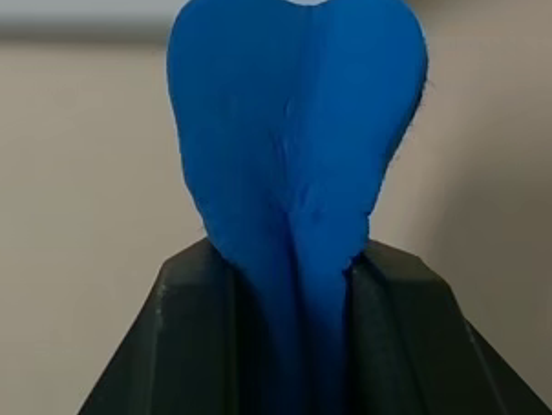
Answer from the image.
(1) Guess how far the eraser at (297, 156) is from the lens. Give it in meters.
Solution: 0.092 m
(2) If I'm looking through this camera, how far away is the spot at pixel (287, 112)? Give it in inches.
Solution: 3.7 in
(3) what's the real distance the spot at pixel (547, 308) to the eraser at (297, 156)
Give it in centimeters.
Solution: 8.3 cm
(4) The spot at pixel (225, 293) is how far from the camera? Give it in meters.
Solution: 0.075 m
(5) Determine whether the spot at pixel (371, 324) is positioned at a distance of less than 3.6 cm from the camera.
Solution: no
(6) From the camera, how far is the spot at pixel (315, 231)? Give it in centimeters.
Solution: 8.6 cm
